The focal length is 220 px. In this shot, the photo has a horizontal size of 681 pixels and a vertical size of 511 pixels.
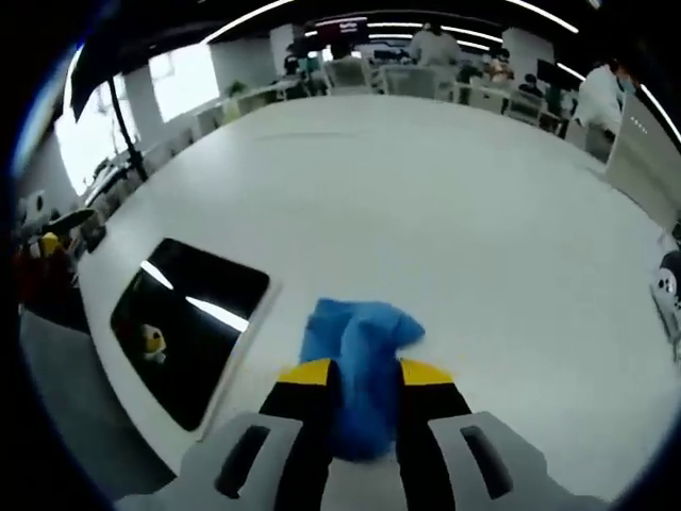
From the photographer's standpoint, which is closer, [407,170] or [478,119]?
[407,170]

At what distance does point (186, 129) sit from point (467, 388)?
17.658ft

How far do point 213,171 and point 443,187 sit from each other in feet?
1.428

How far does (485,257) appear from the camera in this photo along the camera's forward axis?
0.619 ft

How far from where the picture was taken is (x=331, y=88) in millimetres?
1672

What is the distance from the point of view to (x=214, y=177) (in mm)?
358

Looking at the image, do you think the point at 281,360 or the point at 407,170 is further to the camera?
the point at 407,170

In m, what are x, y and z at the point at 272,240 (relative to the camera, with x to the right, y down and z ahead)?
(-0.083, -0.021, 0.222)

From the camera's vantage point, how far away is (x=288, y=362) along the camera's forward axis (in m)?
0.141

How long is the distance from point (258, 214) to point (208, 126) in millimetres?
4999

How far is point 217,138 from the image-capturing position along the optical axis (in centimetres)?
60.0

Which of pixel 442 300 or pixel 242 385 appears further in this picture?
pixel 442 300

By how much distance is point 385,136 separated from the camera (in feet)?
1.305

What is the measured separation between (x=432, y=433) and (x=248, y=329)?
148mm

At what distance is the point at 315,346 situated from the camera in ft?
0.440

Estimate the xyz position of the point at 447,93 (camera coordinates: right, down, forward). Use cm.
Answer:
(90.1, -159.3, 156.3)

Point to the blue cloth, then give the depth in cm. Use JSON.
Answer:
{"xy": [360, 367], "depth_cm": 9.7}

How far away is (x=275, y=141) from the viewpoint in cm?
44.6
